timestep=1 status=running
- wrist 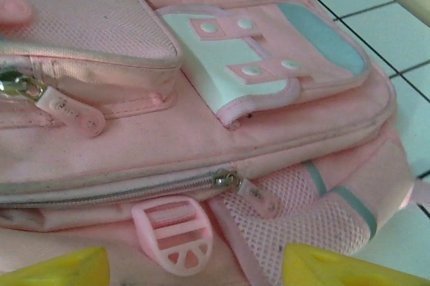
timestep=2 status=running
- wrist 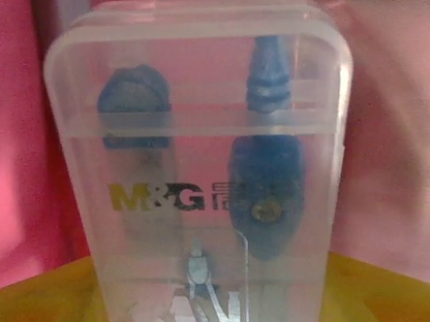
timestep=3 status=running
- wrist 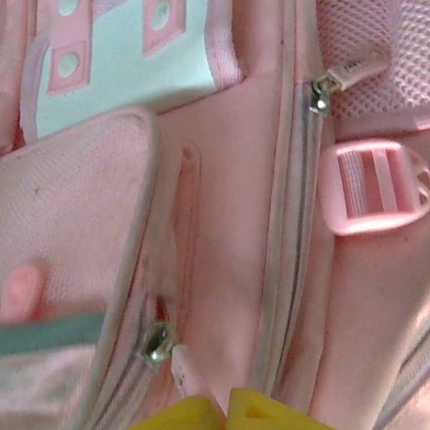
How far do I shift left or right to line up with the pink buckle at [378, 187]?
2.1 inches right.
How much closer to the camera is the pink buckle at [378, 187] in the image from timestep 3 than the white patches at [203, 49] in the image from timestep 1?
2.5 inches.
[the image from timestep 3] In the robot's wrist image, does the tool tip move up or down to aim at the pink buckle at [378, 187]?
Up.
